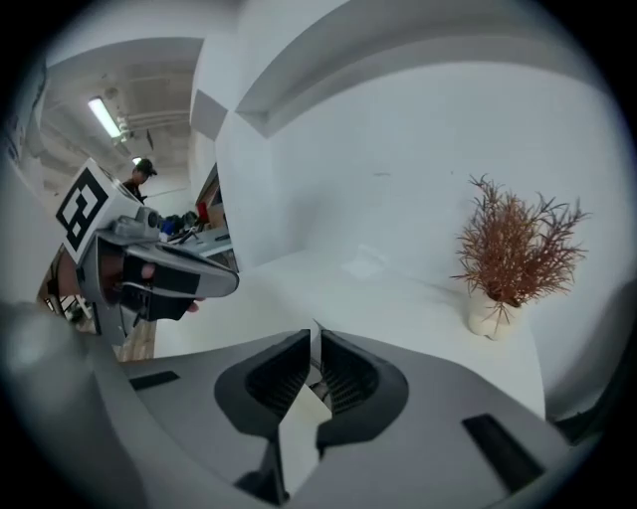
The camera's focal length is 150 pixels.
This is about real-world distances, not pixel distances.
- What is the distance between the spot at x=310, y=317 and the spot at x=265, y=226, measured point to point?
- Approximately 591 millimetres
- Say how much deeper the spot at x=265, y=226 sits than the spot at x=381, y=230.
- Approximately 345 millimetres
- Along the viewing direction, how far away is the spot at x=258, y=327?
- Approximately 272 millimetres
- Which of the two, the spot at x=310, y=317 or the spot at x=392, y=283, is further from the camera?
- The spot at x=392, y=283
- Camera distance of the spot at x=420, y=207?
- Approximately 309 millimetres
